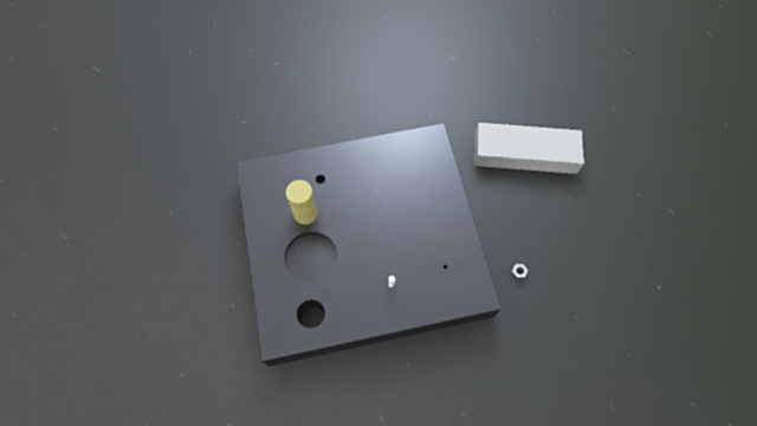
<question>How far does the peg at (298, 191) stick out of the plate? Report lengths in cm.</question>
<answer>approximately 5.0 cm</answer>
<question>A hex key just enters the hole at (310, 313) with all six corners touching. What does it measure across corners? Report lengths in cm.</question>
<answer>approximately 2.6 cm</answer>
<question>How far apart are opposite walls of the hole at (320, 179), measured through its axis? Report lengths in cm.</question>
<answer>approximately 1.1 cm</answer>
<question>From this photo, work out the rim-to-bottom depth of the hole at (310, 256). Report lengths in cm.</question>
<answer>approximately 0.8 cm</answer>
